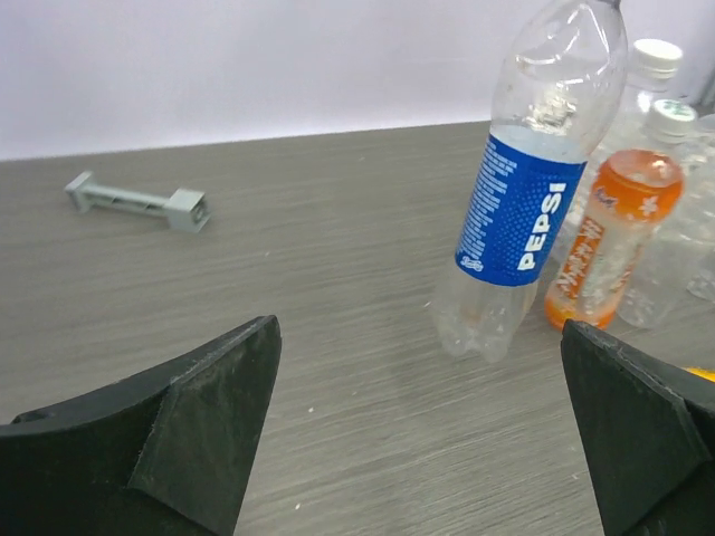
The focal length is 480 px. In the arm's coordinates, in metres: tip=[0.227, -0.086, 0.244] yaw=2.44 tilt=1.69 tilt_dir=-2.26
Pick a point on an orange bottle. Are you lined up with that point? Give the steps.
Orange bottle: at (608, 240)
Where the gripper would land, going straight down: below the image
Error right in the image ~ 0.155 m
Error up in the image ~ 0.191 m
Image right, in the arm's axes = (cos(yaw), sin(yaw)) = (cos(2.44), sin(2.44)) = (-0.764, 0.645)
Image up, in the arm's axes = (-sin(yaw), cos(yaw)) = (-0.645, -0.764)
Move = error right * image right + error up * image up = 0.155 * (-0.764, 0.645) + 0.191 * (-0.645, -0.764) = (-0.242, -0.046) m
Goal = tip + move = (0.227, -0.086) + (-0.242, -0.046) = (-0.015, -0.132) m
Distance to move = sqrt((-0.242)**2 + (-0.046)**2) = 0.246 m
Lined up (within 0.02 m)? 0.246 >= 0.02, so no
